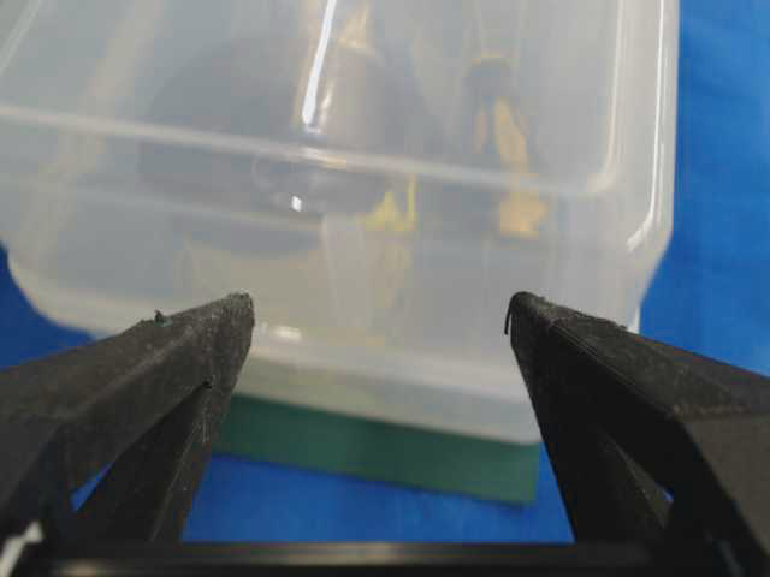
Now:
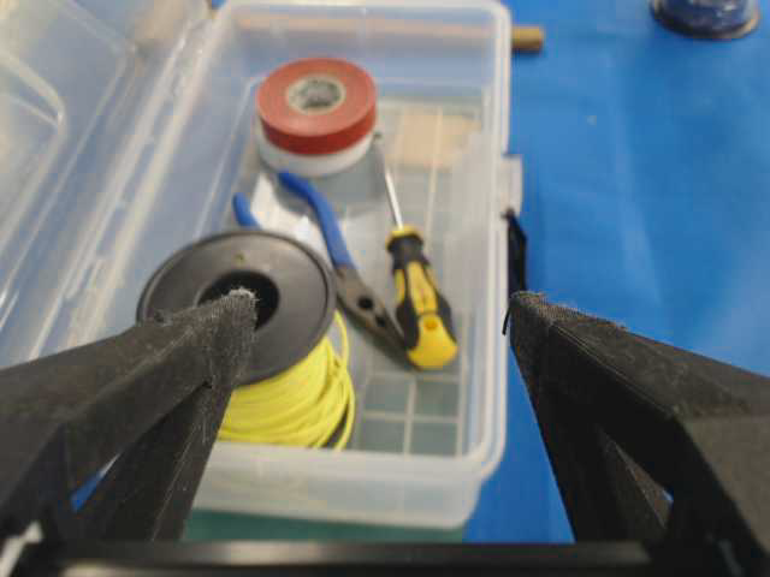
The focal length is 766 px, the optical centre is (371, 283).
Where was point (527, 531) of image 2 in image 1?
hidden
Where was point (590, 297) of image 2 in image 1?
[717, 162]
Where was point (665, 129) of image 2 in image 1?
out of view
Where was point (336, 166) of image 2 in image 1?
out of view
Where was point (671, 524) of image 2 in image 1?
on the gripper
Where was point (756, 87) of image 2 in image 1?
out of view
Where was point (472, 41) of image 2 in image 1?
out of view
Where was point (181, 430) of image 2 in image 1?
on the gripper
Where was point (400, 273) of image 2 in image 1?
[482, 113]
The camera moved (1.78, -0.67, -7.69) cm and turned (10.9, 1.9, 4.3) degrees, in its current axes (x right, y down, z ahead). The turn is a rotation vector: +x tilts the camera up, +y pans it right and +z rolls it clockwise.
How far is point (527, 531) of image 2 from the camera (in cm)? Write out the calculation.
In image 1: hidden, so can't triangulate
Estimated depth ≈ 33.7 cm
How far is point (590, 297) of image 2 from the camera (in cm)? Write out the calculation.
In image 1: (717, 162)
Lens distortion: small
Corrected for the turn = (717, 162) rotated by (-10.9, -1.9, -4.3) degrees = (678, 285)
Parallax in x = 678 - 590 = 88 px
Pixels from centre = 678 - 371 = 307 px
Depth = (focal length · move right - pixels from centre · move ahead) / parallax = (766 · 1.78 - 307 · (-7.69)) / 88 = (1363.48 - (-2360.83)) / 88 = 3724.31 / 88 = 42.3 cm
